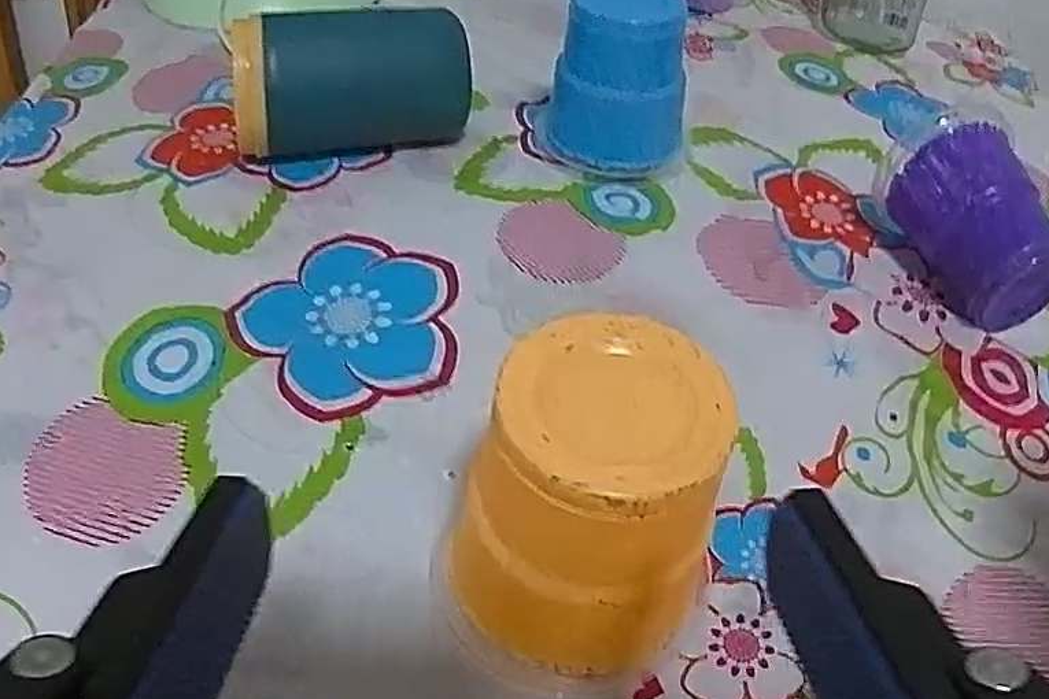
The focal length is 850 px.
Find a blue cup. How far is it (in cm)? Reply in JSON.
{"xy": [613, 119], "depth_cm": 37.4}
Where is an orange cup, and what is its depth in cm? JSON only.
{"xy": [598, 465], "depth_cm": 16.5}
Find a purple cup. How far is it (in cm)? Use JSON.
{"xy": [964, 199], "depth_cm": 31.7}
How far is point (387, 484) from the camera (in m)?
0.253
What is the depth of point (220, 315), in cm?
30.4
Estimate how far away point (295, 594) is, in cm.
22.0
